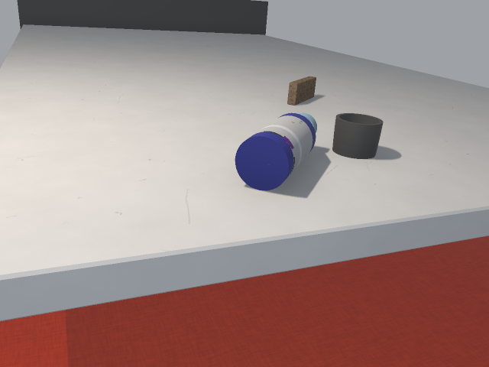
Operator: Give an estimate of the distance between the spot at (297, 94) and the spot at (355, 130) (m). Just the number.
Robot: 0.245
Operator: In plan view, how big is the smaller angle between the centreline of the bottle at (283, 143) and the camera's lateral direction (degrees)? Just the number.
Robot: 69
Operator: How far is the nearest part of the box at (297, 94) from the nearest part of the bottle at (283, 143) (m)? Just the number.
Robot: 0.207
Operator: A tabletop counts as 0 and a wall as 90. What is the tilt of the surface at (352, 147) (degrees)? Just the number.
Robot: 87
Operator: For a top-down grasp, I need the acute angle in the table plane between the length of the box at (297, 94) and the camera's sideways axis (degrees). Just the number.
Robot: 62
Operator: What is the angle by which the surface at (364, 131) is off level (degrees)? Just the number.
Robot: 89
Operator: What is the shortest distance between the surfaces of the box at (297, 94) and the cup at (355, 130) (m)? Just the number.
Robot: 0.194
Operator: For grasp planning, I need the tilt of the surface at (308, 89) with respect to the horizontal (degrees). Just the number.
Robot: 90
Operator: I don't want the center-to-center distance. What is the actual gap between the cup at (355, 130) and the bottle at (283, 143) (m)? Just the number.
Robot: 0.019
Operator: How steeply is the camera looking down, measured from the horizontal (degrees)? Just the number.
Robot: 22
